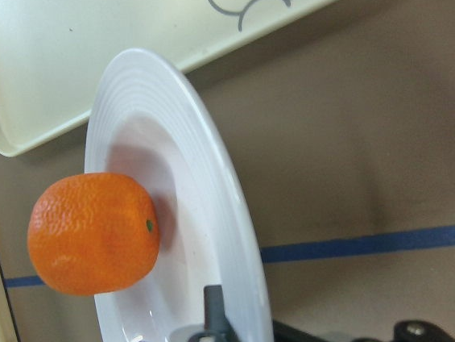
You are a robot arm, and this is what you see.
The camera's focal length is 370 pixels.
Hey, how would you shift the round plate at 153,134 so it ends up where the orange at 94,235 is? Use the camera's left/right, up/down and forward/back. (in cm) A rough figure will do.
left: 3cm; down: 4cm; back: 0cm
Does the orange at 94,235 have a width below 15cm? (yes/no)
yes
